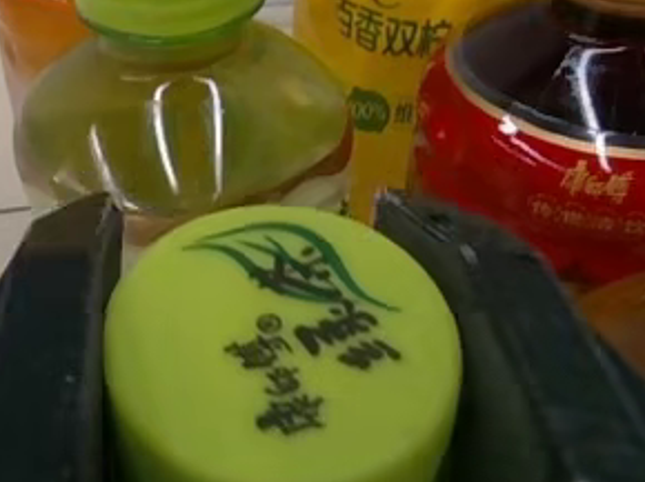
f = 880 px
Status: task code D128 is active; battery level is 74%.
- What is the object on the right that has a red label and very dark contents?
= It is a bottle that appears to contain a dark drink.
- What's the as-the-crow-flies distance from the green-capped bottle seen at (276, 383) to the surface at (572, 123), in m? Roughly is fine.
= 0.09
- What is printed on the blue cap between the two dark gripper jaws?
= The cap between the jaws is yellow-green rather than blue, and it bears dark characters and a green leaf design.
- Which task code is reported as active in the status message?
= The active task code is D128.
- Given 0.2 metres, is the green-capped bottle seen at (276, 383) nearer the camera than that? Reply YES or NO.
= YES
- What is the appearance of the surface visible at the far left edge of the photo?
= The surface visible there is pale and whitish, with a thin dark line across it.
